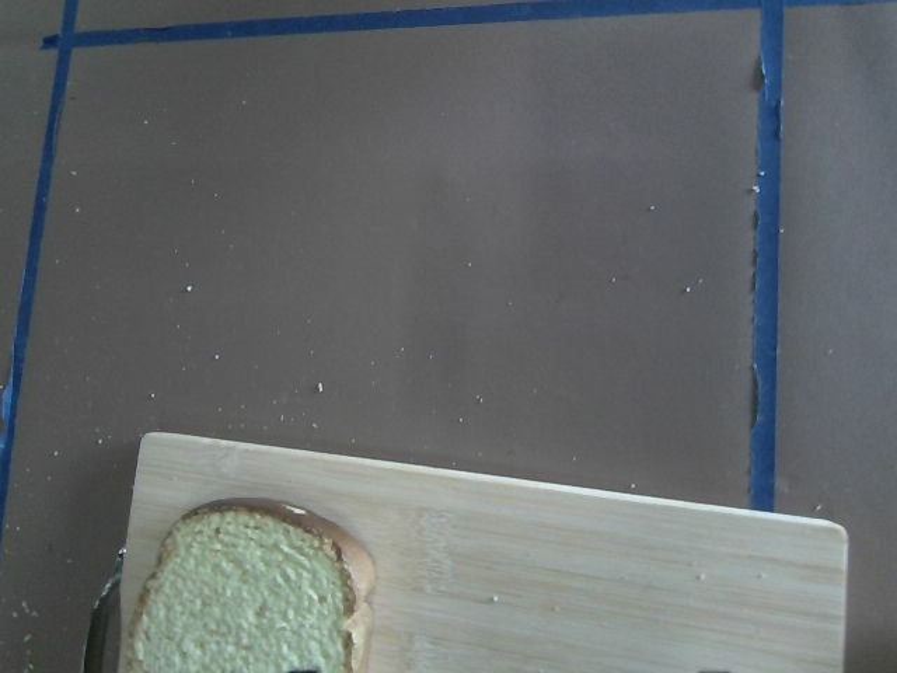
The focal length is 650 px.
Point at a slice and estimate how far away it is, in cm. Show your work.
Location: (259, 585)
Edge pixels: (145, 586), (372, 586)
Size in pixels = 372 - 145 = 227 px
True size ≈ 11.1 cm
Depth = focal length * true size / size in pixels = 650 * 11.1 / 227 = 31.8 cm
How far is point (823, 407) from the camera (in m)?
0.29
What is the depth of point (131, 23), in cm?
39.7
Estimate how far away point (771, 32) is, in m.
0.31
